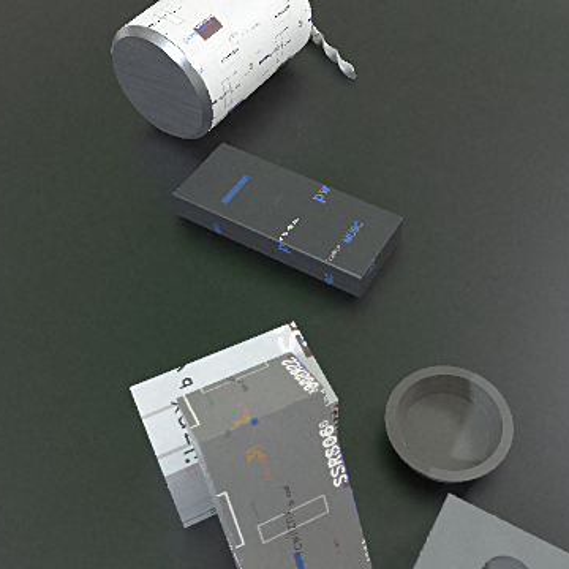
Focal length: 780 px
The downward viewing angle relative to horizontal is 52 degrees.
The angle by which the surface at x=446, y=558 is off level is 0 degrees.
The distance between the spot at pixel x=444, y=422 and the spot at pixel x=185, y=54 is 237 millimetres.
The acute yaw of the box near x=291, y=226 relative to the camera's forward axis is 56 degrees.
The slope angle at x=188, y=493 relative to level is 90 degrees.
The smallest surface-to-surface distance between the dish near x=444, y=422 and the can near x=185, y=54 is 191 millimetres.
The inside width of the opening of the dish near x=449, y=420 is 48 millimetres.
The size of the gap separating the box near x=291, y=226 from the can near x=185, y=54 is 11 millimetres.
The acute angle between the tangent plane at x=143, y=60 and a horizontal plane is 90 degrees.
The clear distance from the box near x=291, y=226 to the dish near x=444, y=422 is 58 millimetres.
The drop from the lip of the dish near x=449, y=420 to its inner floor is 11 millimetres.
